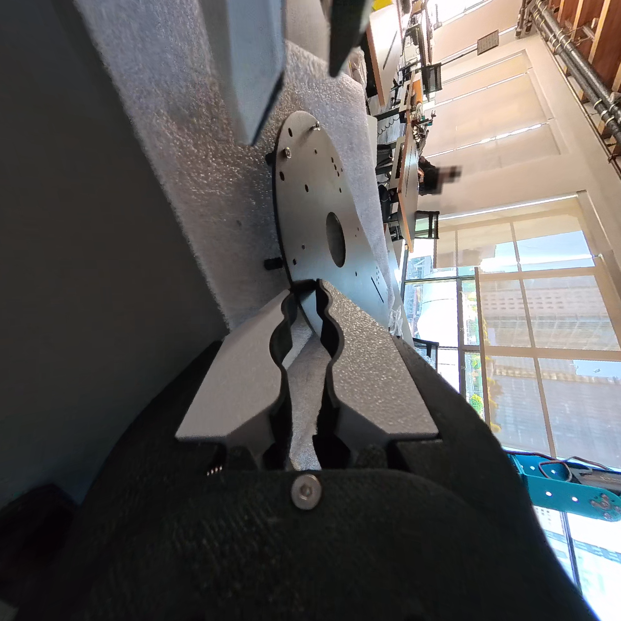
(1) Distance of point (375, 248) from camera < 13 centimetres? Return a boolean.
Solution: false
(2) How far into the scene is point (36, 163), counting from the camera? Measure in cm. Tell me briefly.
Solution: Around 6.5 centimetres.
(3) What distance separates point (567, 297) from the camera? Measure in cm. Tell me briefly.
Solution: It's 330.6 centimetres away.
